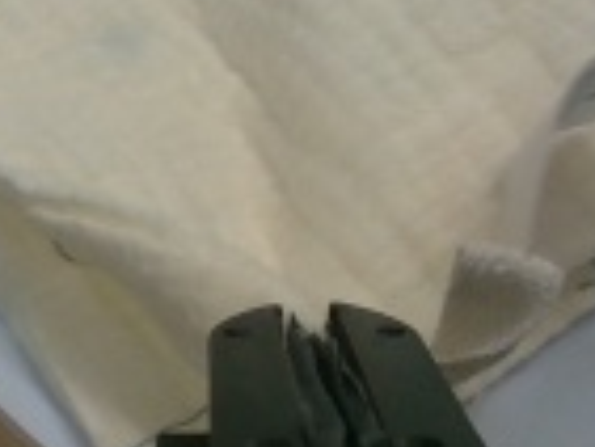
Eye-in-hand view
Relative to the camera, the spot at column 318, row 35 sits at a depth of 18.4 centimetres.
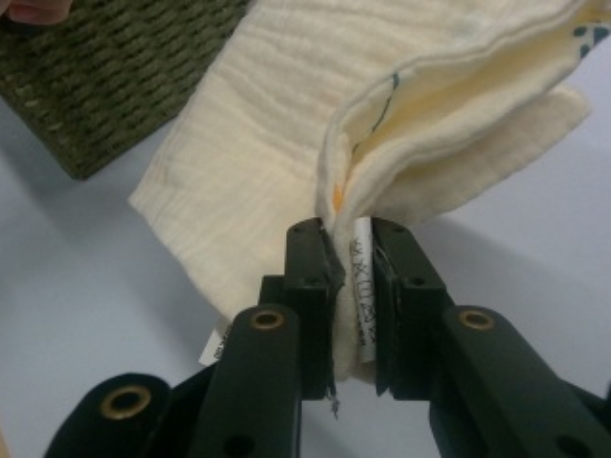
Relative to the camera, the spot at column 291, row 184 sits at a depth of 13.5 centimetres.
